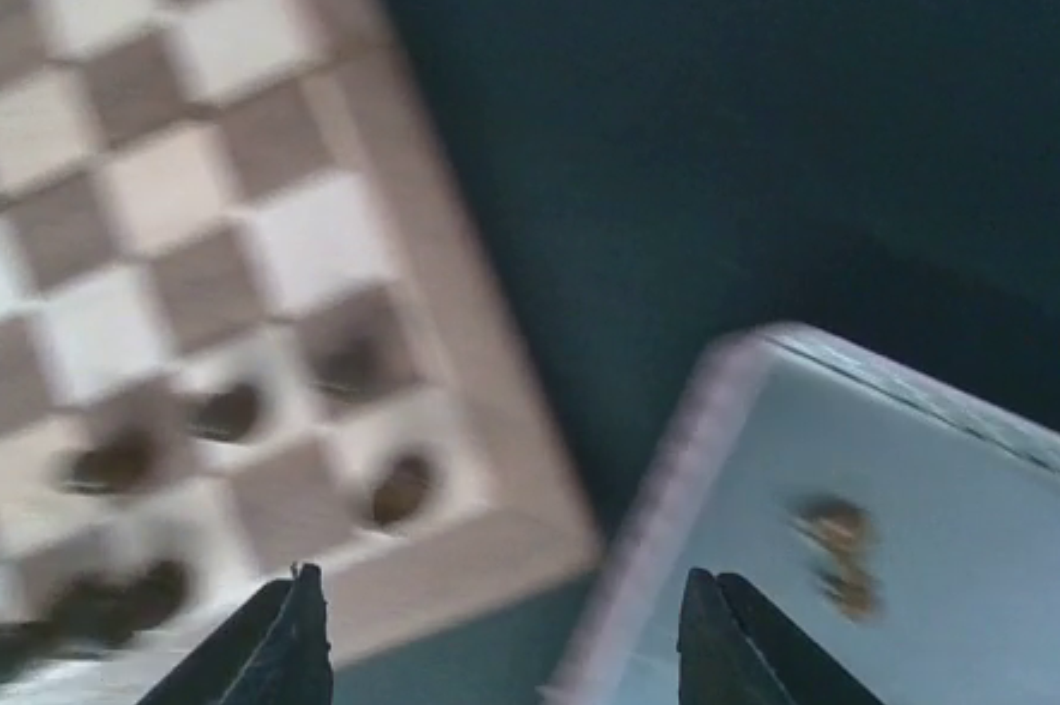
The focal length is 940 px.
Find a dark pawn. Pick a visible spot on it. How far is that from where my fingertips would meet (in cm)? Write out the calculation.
Where the fingertips would meet: pixel (504, 626), depth ≈ 9.6 cm
Dark pawn: pixel (111, 471), depth ≈ 23.7 cm
Forward = object depth - fingertip depth = 23.7 - 9.6 = 14.1 cm
Right of the fingertips ≈ -9.5 cm
Down from the fingertips ≈ 1.0 cm
Total distance = √(forward² + right² + down²) = √(14.1² + (-9.5)² + 1.0²) = 17.0 cm
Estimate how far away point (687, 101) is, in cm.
26.0
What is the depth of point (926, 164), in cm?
25.2
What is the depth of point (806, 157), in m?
0.26
